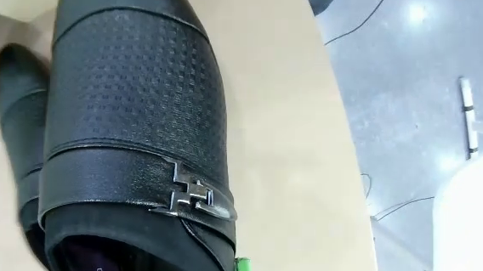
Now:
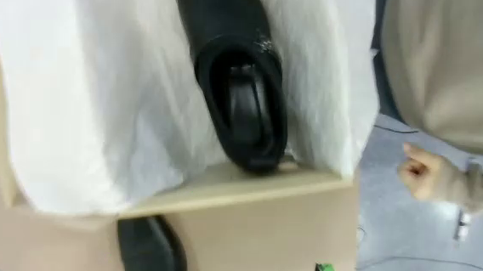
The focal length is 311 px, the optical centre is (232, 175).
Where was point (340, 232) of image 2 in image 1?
[296, 36]
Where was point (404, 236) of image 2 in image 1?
[413, 175]
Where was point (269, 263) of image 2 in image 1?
hidden
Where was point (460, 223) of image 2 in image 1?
[469, 150]
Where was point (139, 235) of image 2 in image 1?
[13, 78]
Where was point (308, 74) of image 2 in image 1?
out of view
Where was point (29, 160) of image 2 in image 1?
out of view
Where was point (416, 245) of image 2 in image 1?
[429, 182]
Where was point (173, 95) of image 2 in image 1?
out of view
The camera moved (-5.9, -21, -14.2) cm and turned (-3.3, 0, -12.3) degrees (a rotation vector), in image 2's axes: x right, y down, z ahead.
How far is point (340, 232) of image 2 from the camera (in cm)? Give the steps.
In image 1: (296, 36)
Lens distortion: too large to triangulate
Estimated depth ≈ 40.6 cm
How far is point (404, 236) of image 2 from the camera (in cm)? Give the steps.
In image 1: (413, 175)
Lens distortion: too large to triangulate
Estimated depth ≈ 141.4 cm
